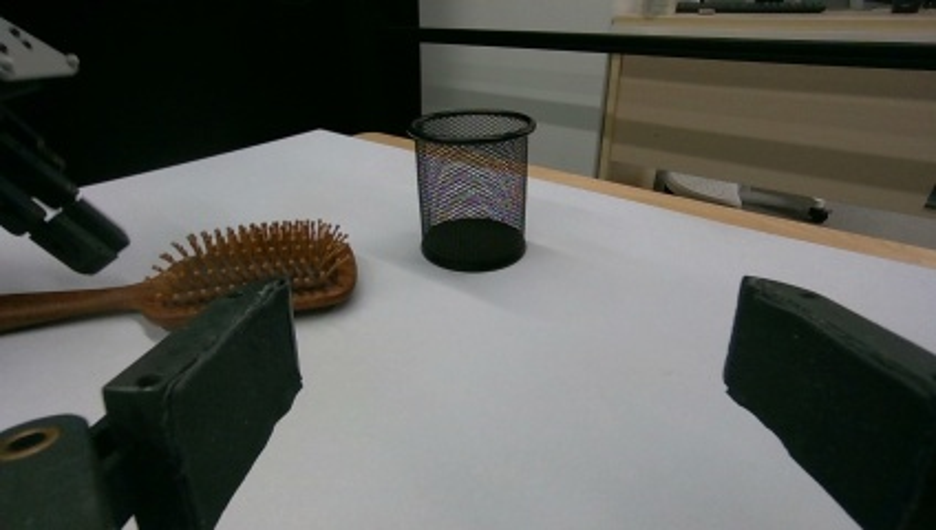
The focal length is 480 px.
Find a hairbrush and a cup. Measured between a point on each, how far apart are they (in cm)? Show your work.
Hairbrush: at (254, 266), depth: about 32.0 cm
Cup: at (473, 188), depth: about 32.1 cm
Offset across the image: about 15.5 cm
Depth offset = 32.1 - 32.0 = 0.1 cm
Distance = sqrt(offset across the image^2 + depth offset^2) = sqrt(15.5^2 + 0.1^2) = 15.5 cm
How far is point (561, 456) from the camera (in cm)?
20.9
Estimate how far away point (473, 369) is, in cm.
25.9
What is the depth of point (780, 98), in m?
1.21
